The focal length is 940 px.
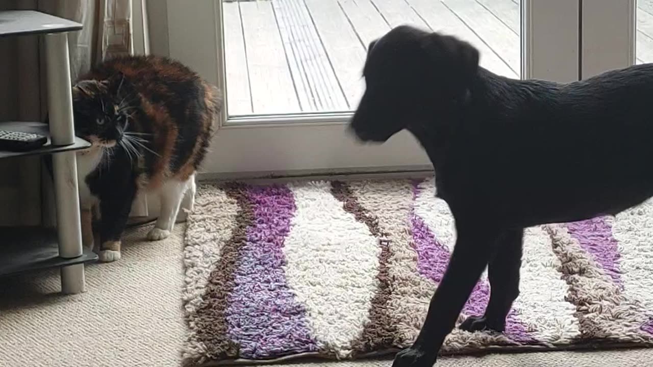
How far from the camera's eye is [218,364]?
1.62 m

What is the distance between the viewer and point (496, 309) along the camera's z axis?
1.67 meters

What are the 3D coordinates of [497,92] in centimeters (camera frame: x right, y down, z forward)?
(27, -14, 146)

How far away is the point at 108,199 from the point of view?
6.92 ft

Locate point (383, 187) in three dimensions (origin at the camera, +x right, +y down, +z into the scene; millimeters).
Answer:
(158, 12, 2594)

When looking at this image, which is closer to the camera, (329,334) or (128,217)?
(329,334)

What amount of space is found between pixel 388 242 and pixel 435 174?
0.68m

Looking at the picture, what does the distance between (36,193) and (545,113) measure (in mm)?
1318

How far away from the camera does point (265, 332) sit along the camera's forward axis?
5.64ft

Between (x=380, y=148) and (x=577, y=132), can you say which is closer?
(x=577, y=132)

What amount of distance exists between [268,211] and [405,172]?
1.59ft

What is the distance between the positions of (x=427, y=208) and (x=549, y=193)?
0.95m

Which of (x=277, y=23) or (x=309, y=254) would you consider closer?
(x=309, y=254)

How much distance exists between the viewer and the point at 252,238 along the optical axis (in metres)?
2.21

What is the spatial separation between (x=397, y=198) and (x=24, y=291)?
1.00 meters

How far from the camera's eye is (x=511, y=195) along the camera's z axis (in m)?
1.45

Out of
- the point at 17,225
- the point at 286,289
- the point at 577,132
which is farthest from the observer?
the point at 17,225

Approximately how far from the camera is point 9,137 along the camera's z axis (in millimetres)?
1823

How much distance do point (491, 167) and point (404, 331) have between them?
402mm

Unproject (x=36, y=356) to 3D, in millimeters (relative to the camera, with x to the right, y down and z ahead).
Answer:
(-519, 310, 1677)

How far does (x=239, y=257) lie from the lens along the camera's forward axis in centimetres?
209

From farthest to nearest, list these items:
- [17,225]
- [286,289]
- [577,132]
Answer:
[17,225] → [286,289] → [577,132]

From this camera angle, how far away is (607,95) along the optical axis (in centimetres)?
148
